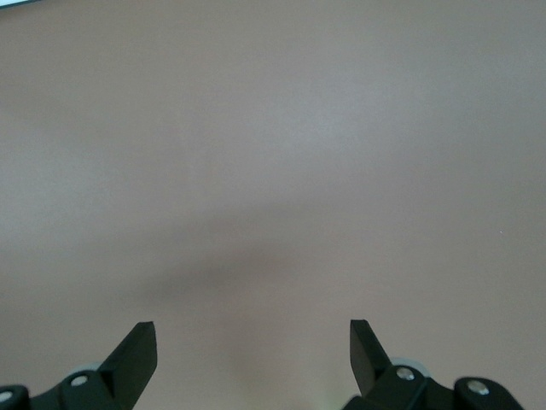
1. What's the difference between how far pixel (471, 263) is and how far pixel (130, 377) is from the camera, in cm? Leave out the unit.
51.0
